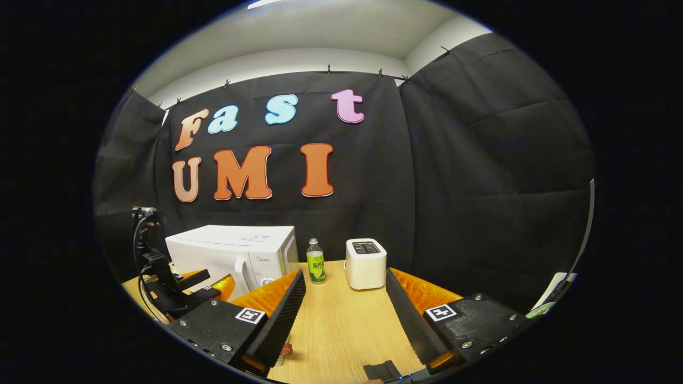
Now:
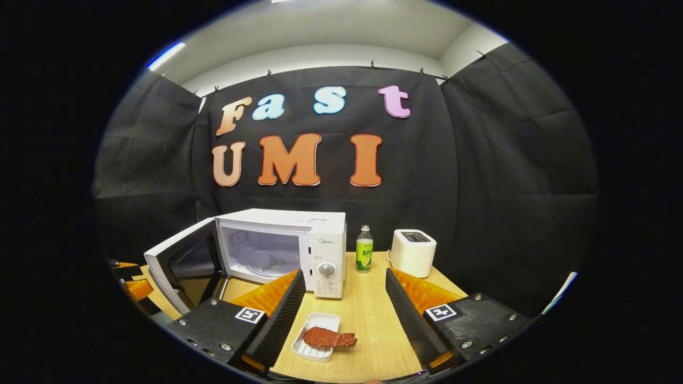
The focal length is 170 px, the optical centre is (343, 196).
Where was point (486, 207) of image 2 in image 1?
[448, 210]
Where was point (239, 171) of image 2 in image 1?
[196, 187]
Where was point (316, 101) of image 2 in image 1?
[267, 111]
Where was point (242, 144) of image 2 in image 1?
[198, 159]
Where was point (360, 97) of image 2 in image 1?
[312, 104]
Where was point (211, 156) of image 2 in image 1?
[171, 171]
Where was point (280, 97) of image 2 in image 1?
[234, 108]
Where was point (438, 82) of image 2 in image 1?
[397, 83]
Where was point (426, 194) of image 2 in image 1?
[382, 200]
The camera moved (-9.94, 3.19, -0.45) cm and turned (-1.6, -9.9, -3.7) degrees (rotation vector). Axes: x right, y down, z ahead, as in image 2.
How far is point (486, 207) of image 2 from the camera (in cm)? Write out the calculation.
Match in image 1: (448, 210)
Lens distortion: too large to triangulate
Depth by eye ~ 65.2 cm
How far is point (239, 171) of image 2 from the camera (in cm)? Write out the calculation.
Match in image 1: (196, 187)
Lens distortion: too large to triangulate
Depth by eye ~ 90.1 cm
